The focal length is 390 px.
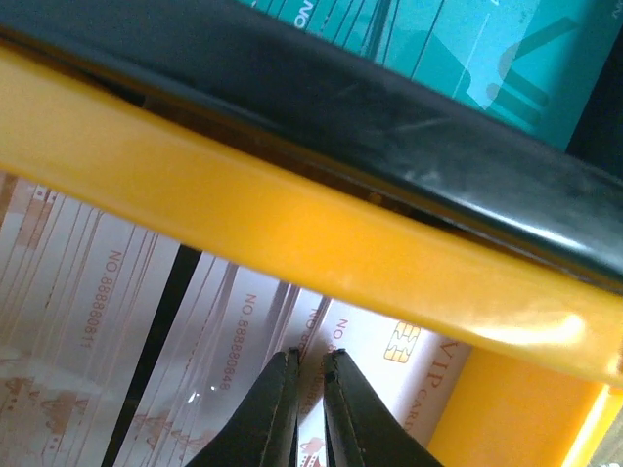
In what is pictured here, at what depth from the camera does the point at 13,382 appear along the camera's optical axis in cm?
10.8

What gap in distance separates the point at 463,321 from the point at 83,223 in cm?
10.2

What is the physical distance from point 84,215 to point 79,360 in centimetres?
4.0

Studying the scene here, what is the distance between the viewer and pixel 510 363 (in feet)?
0.344

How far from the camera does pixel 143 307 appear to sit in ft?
0.358

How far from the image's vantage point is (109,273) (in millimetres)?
107

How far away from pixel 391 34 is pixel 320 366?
97 mm

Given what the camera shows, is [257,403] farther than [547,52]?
No

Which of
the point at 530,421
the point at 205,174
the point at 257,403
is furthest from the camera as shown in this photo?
the point at 530,421

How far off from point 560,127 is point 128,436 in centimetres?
16.0

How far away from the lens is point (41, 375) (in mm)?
106

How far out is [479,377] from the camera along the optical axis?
0.112 metres

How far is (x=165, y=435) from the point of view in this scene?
0.368ft

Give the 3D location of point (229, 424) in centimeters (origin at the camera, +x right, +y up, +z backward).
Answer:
(-1.3, -3.1, -6.1)

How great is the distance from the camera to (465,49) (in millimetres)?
109

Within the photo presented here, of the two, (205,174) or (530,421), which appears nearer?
(205,174)

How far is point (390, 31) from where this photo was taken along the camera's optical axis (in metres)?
0.107

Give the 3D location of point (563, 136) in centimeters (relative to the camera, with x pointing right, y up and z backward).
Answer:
(7.7, 3.0, -11.7)

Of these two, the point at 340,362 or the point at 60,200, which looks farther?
the point at 60,200

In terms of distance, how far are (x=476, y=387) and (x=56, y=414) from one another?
12.3cm

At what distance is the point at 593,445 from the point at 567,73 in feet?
0.334

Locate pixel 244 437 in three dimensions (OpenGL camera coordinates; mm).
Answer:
(-10, -30, -56)

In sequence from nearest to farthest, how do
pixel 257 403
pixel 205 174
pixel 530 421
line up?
pixel 205 174 < pixel 257 403 < pixel 530 421
